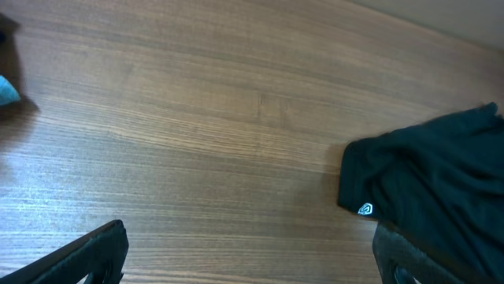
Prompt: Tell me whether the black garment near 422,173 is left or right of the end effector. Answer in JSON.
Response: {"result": "right"}

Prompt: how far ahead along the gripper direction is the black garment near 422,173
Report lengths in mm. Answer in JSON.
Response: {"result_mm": 224}

